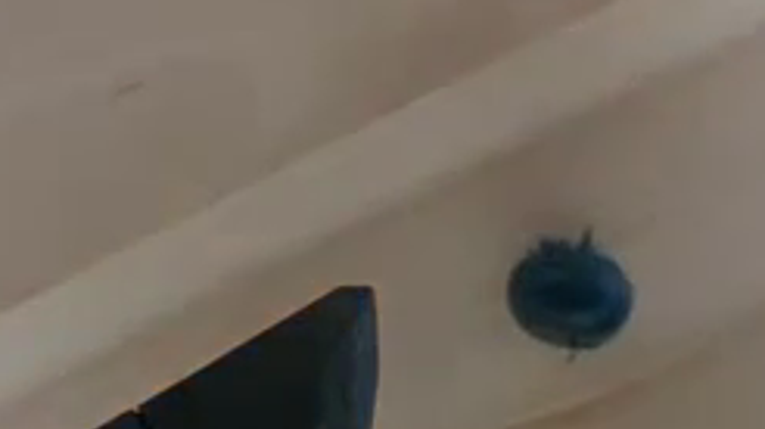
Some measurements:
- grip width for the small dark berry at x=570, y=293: 1.6 cm
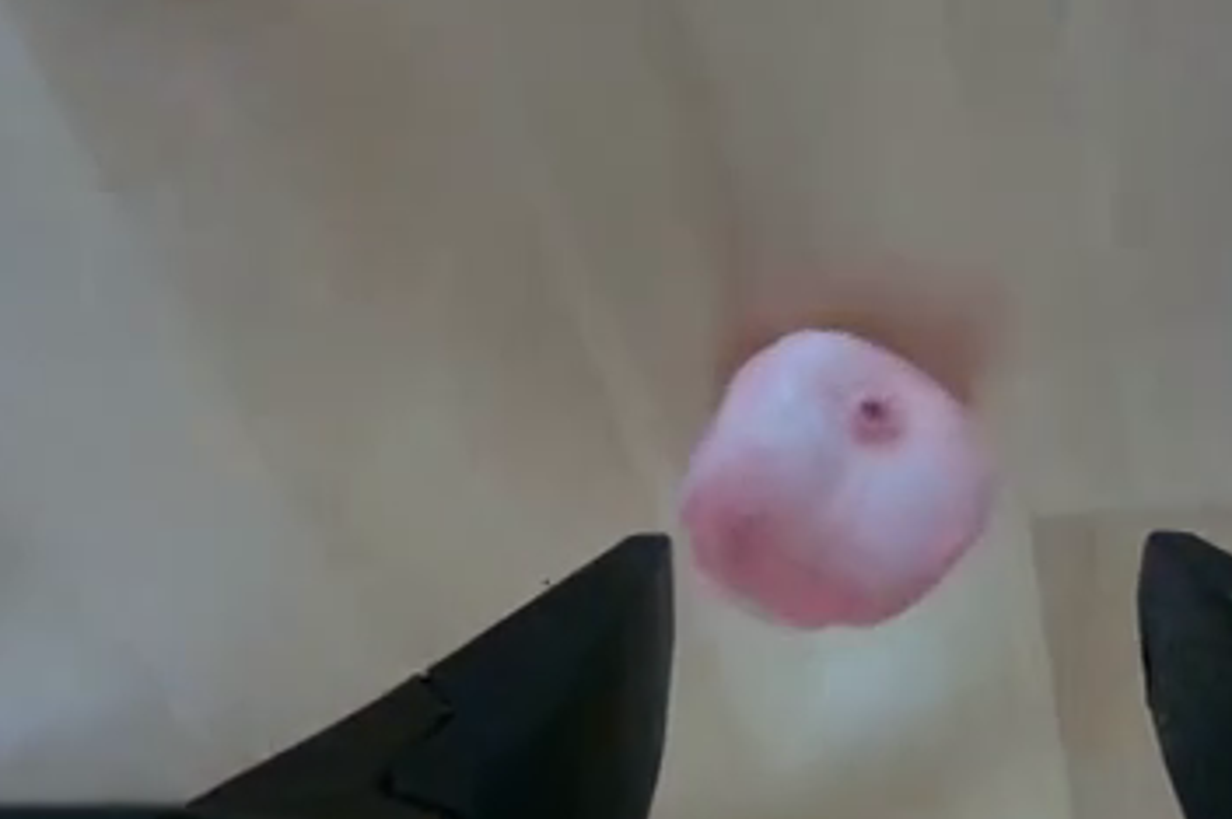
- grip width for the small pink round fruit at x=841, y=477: 3.6 cm
